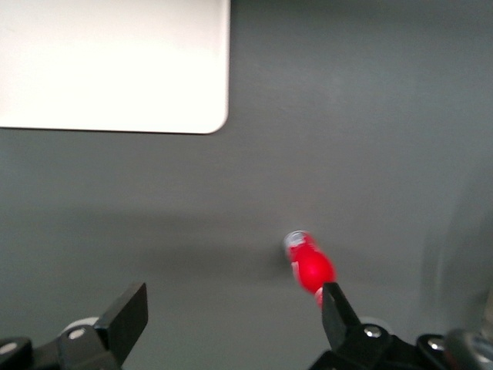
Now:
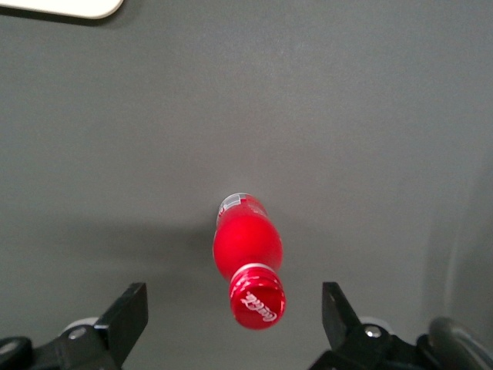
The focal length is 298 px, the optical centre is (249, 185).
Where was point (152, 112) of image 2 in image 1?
[243, 184]
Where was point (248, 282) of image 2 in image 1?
hidden
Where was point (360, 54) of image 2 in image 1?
[373, 138]
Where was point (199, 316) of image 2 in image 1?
[274, 307]
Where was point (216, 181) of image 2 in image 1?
[283, 224]
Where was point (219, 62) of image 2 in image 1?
[284, 151]
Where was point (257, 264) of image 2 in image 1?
hidden
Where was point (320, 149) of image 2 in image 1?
[349, 199]
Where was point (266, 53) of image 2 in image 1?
[313, 143]
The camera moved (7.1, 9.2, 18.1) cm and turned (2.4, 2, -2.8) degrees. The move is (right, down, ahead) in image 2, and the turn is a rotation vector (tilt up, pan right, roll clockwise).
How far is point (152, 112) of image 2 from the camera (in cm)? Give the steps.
Match in image 1: (243, 184)
Lens distortion: small
With the camera's turn undone = (243, 184) rotated by (-2.4, -2, 2.8) degrees = (232, 196)
Shift in y = 196 − 112 = 84 px
Pixels from centre = 196 − 185 = 11 px
Depth = (focal length × move down − pixels from centre × move ahead) / shift = (298 × 9.2 − 11 × 18.1) / 84 = (2741.6 − 199.1) / 84 = 2542.5 / 84 = 30.3 cm
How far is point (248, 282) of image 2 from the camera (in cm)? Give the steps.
Match in image 1: hidden, so can't triangulate
Depth by eye ≈ 13.5 cm
